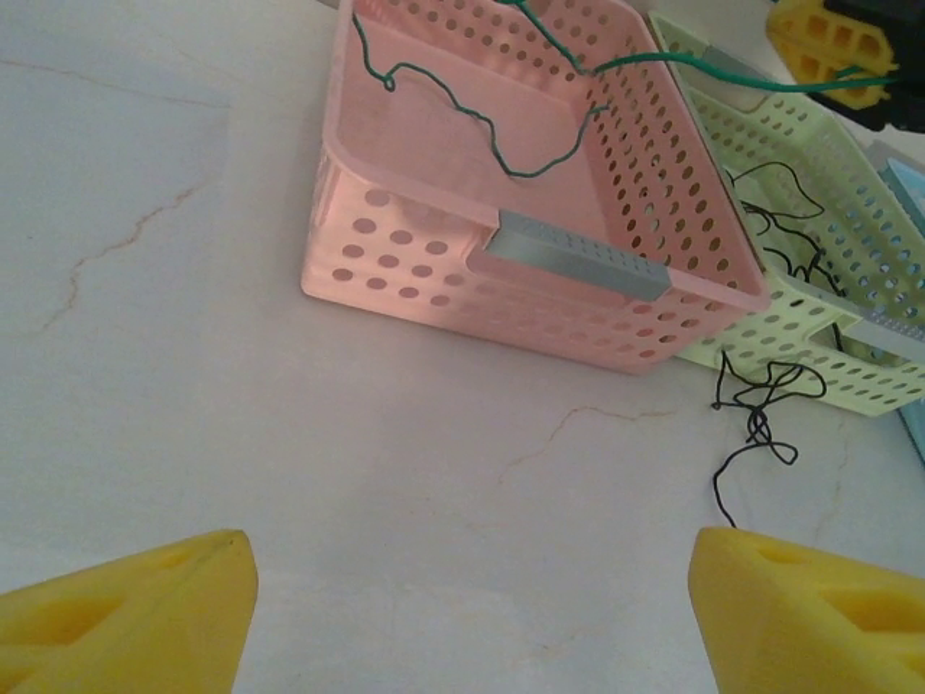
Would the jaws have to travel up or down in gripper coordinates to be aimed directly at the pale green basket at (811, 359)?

down

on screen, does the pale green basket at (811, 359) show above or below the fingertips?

above

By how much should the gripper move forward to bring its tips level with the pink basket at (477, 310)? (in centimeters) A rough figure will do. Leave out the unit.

17

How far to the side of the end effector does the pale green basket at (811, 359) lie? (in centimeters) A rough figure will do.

20 to the right

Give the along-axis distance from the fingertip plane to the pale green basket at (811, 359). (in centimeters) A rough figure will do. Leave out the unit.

23

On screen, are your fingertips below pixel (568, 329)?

yes

